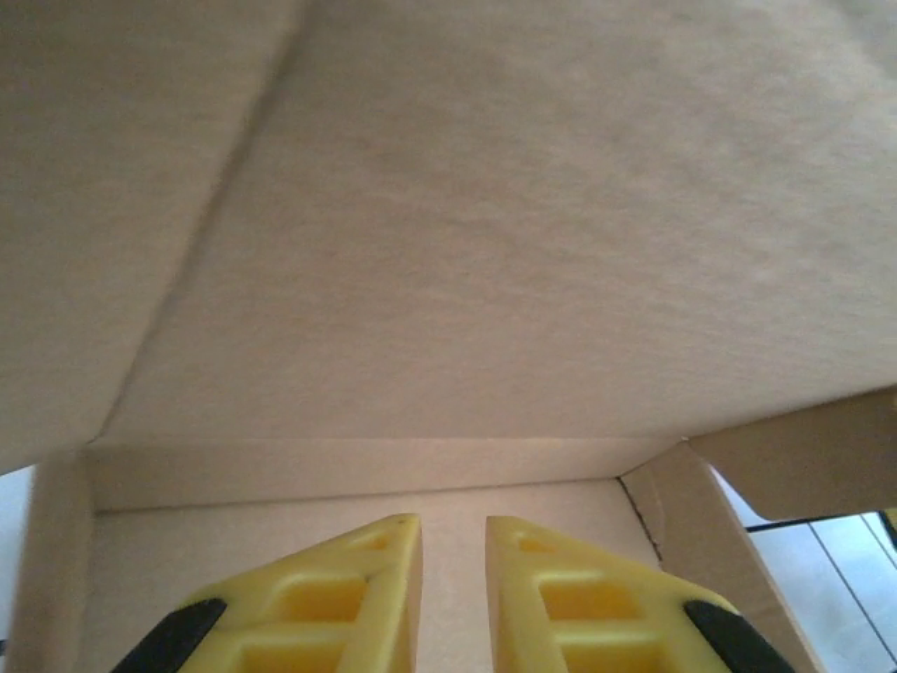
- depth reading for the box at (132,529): 178 mm
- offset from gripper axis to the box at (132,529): Left: 103 mm, down: 62 mm
